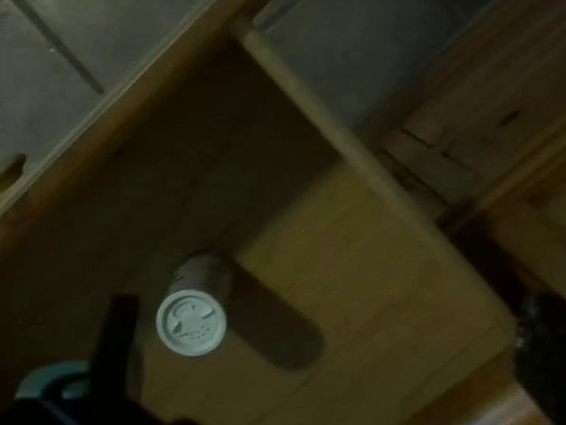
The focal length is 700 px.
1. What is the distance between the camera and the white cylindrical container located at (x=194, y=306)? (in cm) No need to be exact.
roughly 38 centimetres
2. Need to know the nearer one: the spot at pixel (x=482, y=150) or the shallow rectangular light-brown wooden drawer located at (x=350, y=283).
the shallow rectangular light-brown wooden drawer located at (x=350, y=283)
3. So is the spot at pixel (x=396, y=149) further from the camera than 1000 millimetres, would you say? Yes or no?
no
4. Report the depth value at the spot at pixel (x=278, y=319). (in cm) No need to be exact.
roughly 50 centimetres
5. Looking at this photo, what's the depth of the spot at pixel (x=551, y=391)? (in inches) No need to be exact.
roughly 6 inches
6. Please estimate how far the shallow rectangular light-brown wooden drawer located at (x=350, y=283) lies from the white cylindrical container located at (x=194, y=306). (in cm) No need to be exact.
roughly 14 centimetres
